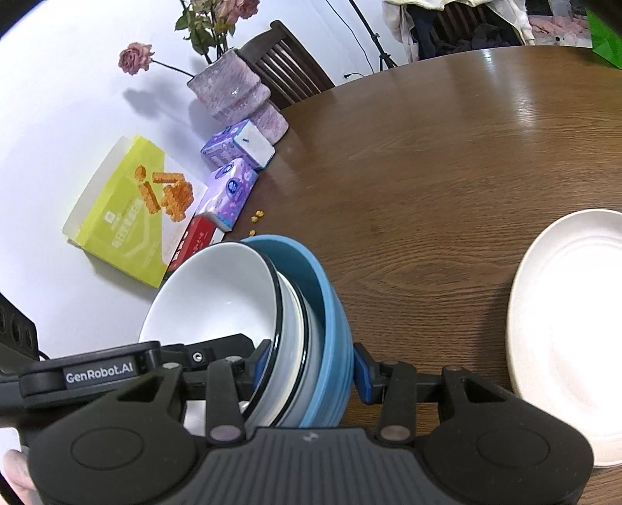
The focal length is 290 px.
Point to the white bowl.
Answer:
(210, 295)

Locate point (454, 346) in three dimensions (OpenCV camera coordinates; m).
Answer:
(0.122, 0.056, 0.222)

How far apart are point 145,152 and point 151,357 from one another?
16.94 inches

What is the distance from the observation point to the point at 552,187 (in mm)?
222

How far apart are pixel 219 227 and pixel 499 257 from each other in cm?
44.1

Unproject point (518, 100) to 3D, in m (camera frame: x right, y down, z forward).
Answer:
(0.320, -0.279, 0.295)

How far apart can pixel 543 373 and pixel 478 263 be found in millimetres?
124

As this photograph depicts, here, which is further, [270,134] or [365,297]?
[270,134]

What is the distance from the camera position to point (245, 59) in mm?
652

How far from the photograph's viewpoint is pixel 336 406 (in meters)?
0.111

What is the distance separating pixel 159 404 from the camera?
0.205 ft

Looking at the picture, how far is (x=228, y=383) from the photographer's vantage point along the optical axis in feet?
0.254

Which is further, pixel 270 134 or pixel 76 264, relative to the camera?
pixel 270 134

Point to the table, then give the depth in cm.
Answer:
[408, 194], 32.8 cm

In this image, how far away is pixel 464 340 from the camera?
220mm

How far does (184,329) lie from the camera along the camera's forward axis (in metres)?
0.162

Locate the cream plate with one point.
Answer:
[568, 334]

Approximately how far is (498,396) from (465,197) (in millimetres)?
278

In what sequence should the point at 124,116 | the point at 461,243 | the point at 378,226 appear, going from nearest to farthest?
1. the point at 461,243
2. the point at 378,226
3. the point at 124,116

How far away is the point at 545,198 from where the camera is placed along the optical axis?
22.3 centimetres
